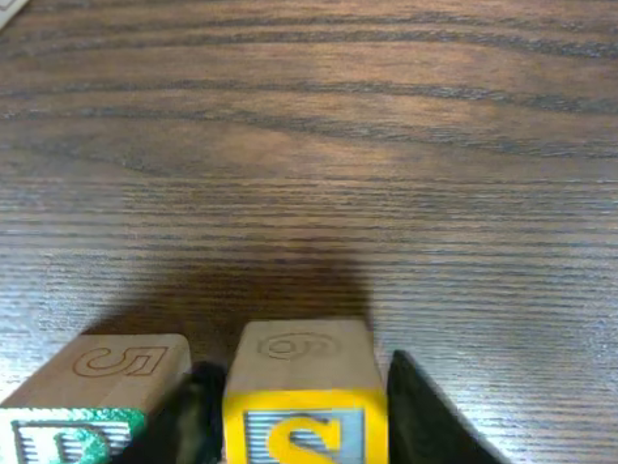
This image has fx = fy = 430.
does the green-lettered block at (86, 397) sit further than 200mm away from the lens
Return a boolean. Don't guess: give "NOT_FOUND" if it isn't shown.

False

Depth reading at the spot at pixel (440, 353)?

Around 110mm

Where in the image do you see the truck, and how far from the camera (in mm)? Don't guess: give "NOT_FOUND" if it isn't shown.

NOT_FOUND

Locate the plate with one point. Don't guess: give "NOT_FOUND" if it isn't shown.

NOT_FOUND

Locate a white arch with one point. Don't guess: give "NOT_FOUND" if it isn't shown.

NOT_FOUND

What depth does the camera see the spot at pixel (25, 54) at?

Around 93mm

